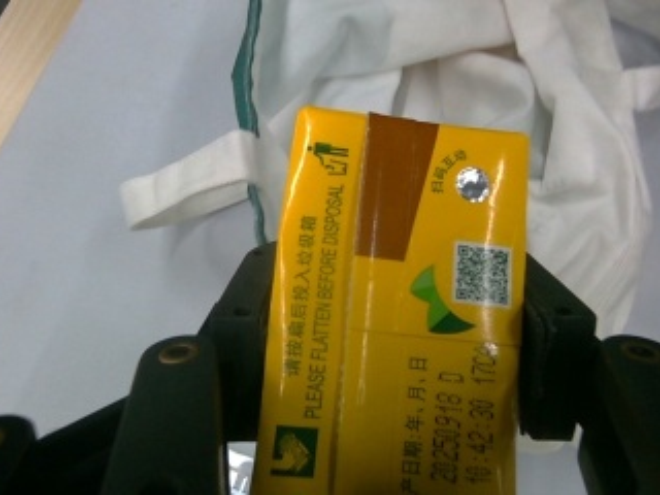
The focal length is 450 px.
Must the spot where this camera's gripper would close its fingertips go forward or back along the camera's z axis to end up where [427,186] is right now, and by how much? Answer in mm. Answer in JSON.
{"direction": "back", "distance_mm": 34}

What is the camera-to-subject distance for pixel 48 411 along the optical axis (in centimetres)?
27.4

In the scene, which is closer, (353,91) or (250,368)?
(250,368)

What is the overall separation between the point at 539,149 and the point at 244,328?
0.228 meters

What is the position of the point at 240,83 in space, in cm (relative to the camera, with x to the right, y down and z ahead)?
(-4.2, -7.6, 20.8)

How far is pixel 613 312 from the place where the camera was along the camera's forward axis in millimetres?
212

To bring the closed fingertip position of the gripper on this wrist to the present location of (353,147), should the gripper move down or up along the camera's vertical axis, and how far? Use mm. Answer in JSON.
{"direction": "up", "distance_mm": 24}

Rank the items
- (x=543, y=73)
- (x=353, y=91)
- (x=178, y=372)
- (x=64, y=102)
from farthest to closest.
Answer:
(x=64, y=102)
(x=353, y=91)
(x=543, y=73)
(x=178, y=372)

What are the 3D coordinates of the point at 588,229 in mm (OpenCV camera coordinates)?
(128, -9, 217)

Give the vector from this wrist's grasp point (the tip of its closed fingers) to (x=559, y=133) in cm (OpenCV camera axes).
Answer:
(10.5, -6.5, 11.4)

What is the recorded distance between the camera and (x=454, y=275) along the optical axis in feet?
0.248

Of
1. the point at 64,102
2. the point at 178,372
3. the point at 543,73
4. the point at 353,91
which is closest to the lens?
the point at 178,372

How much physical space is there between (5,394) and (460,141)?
0.318 m

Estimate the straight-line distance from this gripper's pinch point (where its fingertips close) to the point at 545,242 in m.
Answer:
0.151

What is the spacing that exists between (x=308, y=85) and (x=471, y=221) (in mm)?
224

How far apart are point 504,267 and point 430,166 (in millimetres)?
22

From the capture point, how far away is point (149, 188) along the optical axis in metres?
0.218

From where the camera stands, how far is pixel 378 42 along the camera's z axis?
0.261m

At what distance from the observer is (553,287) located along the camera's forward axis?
8.1 cm

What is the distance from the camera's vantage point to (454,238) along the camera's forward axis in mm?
77

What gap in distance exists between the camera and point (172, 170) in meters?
0.211

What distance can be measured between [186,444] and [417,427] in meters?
0.038

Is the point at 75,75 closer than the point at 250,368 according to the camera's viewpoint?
No

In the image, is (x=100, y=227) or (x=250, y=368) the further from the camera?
(x=100, y=227)

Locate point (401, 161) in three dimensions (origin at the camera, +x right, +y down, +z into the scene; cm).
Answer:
(1.3, -1.5, 7.9)

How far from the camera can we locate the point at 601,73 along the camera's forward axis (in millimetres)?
247

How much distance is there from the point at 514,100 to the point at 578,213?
76 mm
